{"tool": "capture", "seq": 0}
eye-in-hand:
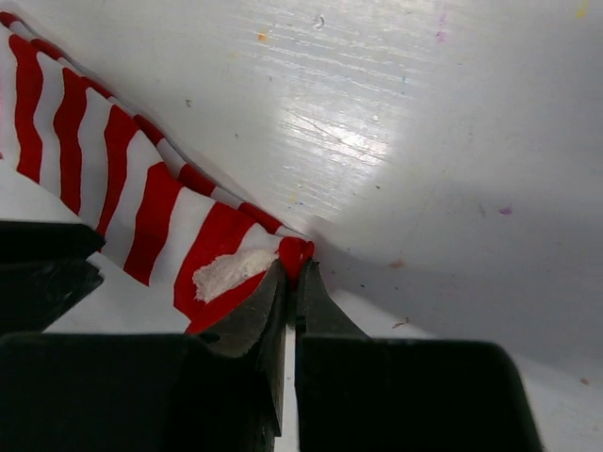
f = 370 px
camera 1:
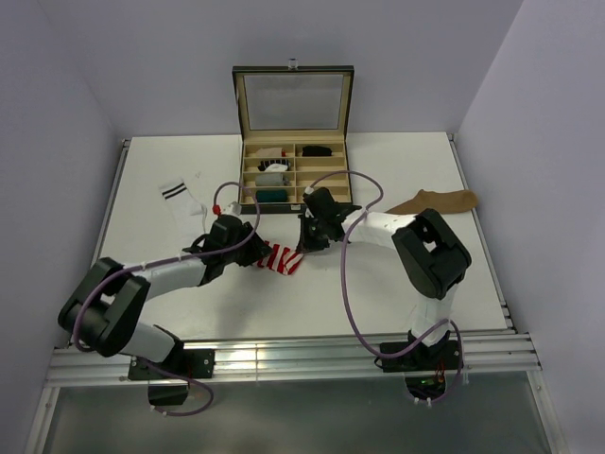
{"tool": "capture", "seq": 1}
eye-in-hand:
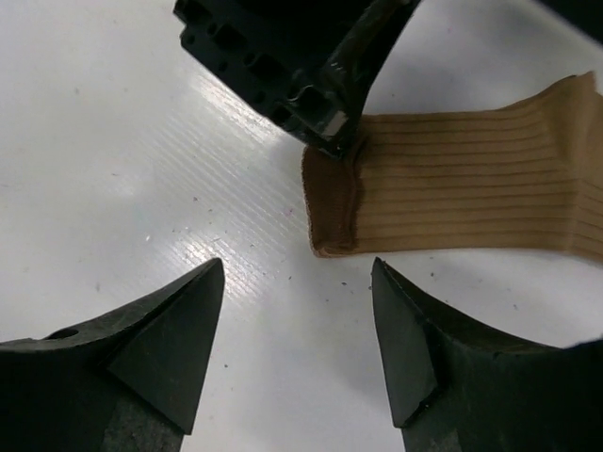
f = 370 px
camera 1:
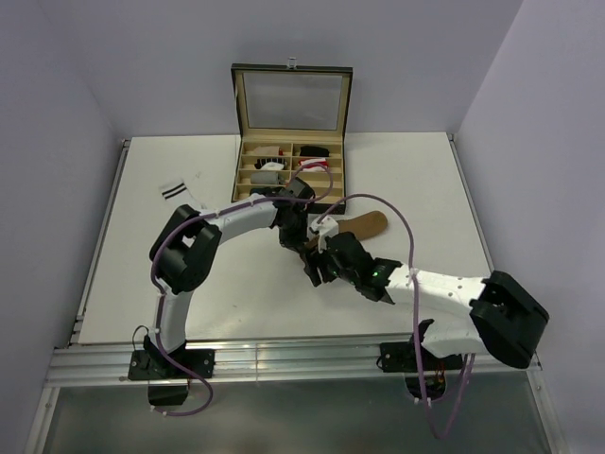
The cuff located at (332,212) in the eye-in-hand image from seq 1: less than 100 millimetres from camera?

Nope

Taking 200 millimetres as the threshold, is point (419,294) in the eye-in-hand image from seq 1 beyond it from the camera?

Nope

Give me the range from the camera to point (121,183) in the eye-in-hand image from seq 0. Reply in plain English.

Point (121,183) in the eye-in-hand image from seq 0 appears at a camera distance of 184 millimetres.

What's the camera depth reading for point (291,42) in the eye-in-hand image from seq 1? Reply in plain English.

The range from the camera to point (291,42) in the eye-in-hand image from seq 1 is 104 millimetres.

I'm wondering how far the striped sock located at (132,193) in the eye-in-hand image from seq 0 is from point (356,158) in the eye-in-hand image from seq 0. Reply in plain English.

In the real scene, point (356,158) in the eye-in-hand image from seq 0 and the striped sock located at (132,193) in the eye-in-hand image from seq 0 are separated by 118 millimetres, point to point.

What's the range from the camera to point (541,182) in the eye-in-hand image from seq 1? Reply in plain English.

Measured from the camera, point (541,182) in the eye-in-hand image from seq 1 is 196 millimetres away.

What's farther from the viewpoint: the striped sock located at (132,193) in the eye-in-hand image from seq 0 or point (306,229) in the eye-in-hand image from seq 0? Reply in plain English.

Ranking the striped sock located at (132,193) in the eye-in-hand image from seq 0 and point (306,229) in the eye-in-hand image from seq 0 by depth, the farther comes out as the striped sock located at (132,193) in the eye-in-hand image from seq 0.

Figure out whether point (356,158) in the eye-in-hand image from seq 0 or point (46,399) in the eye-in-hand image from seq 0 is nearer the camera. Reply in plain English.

When point (46,399) in the eye-in-hand image from seq 0 and point (356,158) in the eye-in-hand image from seq 0 are compared by distance to the camera, the closer is point (46,399) in the eye-in-hand image from seq 0.

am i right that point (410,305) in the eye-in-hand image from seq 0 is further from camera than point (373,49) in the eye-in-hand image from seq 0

Yep

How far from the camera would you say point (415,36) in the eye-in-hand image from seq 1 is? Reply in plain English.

The camera is separated from point (415,36) in the eye-in-hand image from seq 1 by 216 millimetres.

